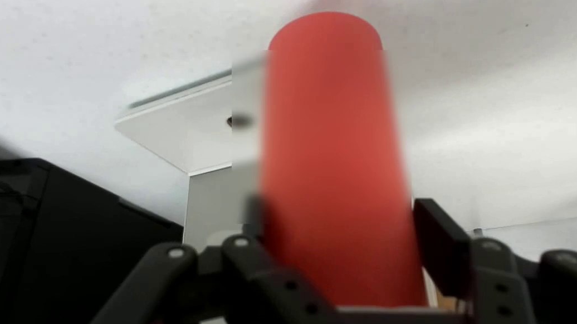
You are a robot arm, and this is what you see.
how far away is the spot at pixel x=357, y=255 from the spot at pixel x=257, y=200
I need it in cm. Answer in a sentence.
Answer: The real-world distance between the spot at pixel x=257, y=200 and the spot at pixel x=357, y=255 is approximately 4 cm.
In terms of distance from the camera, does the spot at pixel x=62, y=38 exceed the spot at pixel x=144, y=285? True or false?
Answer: true
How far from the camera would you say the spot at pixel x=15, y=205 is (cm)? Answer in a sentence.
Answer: The photo places the spot at pixel x=15, y=205 at a depth of 37 cm.
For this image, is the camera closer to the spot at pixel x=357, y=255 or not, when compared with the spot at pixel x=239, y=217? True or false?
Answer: true
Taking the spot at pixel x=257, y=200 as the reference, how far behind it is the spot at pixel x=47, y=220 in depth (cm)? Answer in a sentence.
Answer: The depth of the spot at pixel x=47, y=220 exceeds that of the spot at pixel x=257, y=200 by 23 cm.
